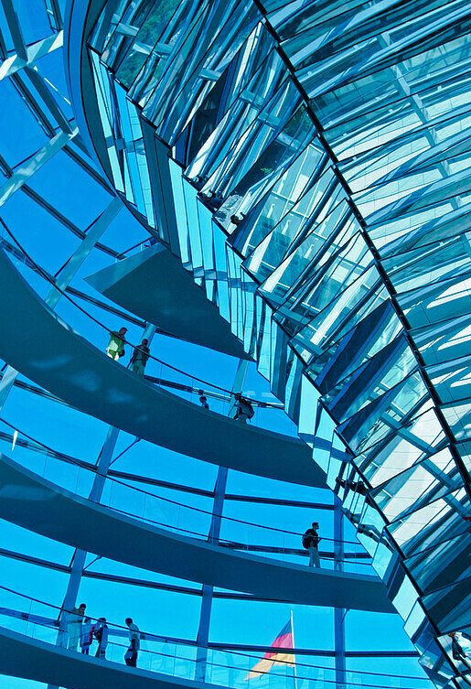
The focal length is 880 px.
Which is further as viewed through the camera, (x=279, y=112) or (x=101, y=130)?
(x=101, y=130)

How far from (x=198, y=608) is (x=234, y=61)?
19.5 meters

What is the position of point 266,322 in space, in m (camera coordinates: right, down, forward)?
(0.44, -0.31, 12.59)

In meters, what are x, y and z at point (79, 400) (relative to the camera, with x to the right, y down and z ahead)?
(-3.42, 1.22, 19.16)

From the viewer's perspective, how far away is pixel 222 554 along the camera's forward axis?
66.5 ft

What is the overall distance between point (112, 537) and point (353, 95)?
13.2 meters

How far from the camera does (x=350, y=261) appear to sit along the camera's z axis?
397 inches

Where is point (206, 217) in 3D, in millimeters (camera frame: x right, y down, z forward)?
(-443, -1906, 13369)

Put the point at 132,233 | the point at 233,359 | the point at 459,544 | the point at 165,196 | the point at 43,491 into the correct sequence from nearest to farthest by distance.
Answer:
the point at 459,544 < the point at 165,196 < the point at 43,491 < the point at 132,233 < the point at 233,359

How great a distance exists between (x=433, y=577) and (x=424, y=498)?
3.86 feet

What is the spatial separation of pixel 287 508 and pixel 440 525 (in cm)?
1803

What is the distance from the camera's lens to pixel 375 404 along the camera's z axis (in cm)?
1094

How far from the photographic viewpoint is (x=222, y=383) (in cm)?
2898

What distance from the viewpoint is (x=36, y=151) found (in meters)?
19.1

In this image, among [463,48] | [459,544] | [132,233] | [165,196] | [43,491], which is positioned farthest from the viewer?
[132,233]

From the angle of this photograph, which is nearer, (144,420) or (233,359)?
(144,420)

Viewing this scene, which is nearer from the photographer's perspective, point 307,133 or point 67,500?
point 307,133

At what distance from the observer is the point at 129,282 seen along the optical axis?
756 inches

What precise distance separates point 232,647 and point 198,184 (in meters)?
17.6

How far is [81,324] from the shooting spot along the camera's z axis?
20327 millimetres

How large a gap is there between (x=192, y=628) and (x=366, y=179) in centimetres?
1924

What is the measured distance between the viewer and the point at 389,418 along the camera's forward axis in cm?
1077

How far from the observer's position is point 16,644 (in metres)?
17.0
